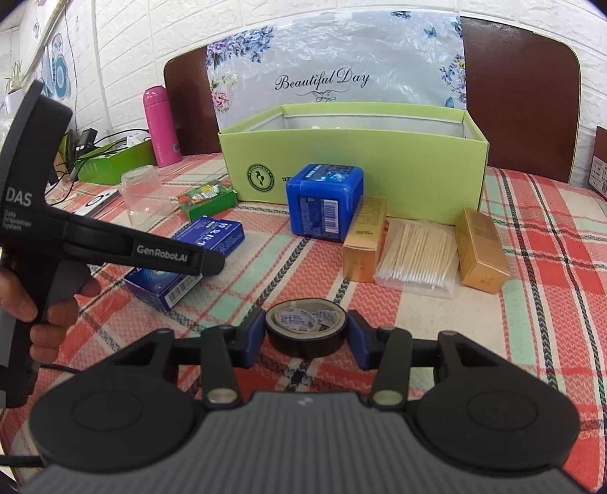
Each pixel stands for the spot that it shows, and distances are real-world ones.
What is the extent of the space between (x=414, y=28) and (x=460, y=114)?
0.524ft

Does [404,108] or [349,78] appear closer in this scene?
[404,108]

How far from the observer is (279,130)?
0.26m

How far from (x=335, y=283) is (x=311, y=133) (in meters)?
0.14

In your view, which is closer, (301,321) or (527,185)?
(301,321)

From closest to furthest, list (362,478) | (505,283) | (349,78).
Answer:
(362,478) < (505,283) < (349,78)

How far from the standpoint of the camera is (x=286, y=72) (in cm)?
43.3

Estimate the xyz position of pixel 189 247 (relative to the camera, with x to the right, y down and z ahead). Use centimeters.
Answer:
(-6.7, 0.0, 15.5)

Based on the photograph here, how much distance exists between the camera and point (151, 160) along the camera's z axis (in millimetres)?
602

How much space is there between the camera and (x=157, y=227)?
321 mm

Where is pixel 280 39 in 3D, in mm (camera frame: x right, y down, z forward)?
(-43, -366, 399)

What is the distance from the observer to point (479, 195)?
22.0 cm

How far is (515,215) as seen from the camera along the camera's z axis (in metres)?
0.25

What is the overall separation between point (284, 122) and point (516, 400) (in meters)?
0.44

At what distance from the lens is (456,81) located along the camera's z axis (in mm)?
328

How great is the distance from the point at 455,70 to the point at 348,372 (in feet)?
1.41

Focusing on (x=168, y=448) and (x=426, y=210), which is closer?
(x=168, y=448)

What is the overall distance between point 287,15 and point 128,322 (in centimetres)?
53.3

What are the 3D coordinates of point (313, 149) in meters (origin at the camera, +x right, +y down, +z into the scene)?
(0.009, -0.094, 0.261)

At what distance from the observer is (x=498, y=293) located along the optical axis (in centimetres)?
17.3

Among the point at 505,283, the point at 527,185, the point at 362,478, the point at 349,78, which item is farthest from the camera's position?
the point at 349,78

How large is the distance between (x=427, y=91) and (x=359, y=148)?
0.778 ft

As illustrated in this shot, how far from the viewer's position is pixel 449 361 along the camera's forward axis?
0.07 meters
